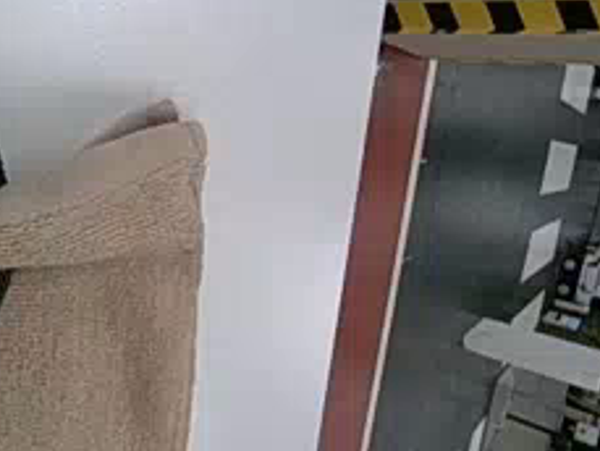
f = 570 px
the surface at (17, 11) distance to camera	17 cm
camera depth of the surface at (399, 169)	286 cm
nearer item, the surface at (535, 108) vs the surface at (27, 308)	The surface at (27, 308)
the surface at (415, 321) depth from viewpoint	353 cm
